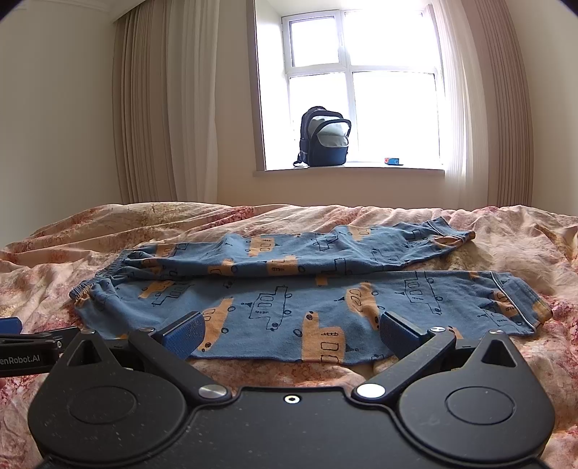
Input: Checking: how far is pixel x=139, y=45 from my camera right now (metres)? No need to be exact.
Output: 1.5 metres.
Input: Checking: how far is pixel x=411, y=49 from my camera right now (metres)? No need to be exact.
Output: 1.8 metres.
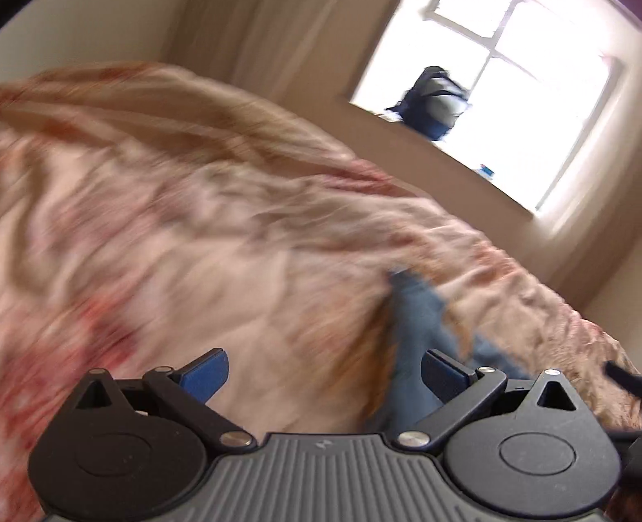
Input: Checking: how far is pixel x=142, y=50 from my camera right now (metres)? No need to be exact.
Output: 1.4 metres.
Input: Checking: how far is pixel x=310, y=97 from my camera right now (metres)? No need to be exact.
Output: 1.6 metres.
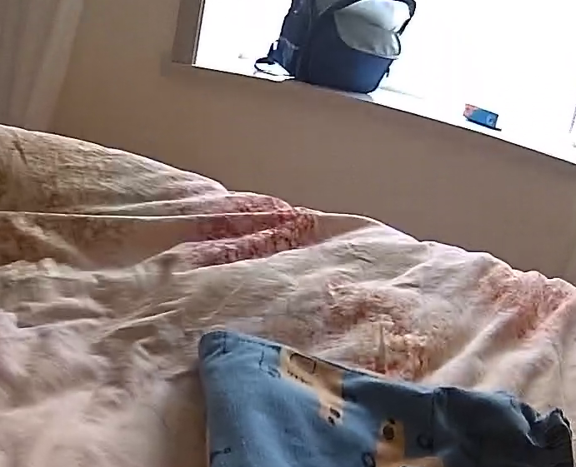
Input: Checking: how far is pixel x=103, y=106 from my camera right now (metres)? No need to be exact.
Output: 1.8 metres.
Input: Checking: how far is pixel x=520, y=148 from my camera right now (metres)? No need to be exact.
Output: 1.7 metres.
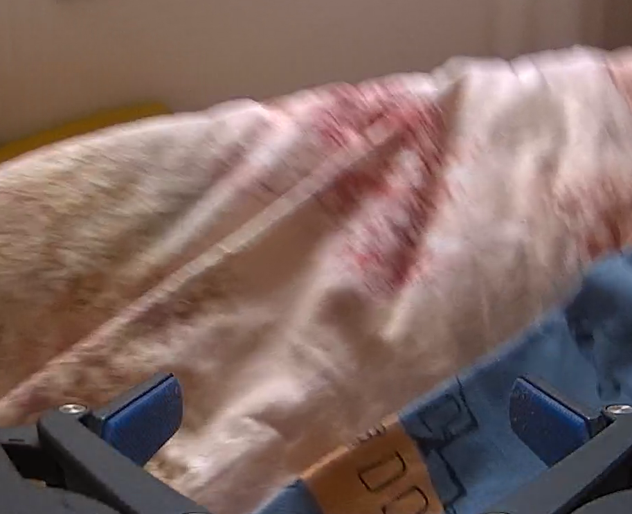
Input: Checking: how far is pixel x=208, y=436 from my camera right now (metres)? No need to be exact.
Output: 0.2 metres.
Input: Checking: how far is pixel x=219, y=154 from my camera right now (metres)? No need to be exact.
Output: 0.3 metres.
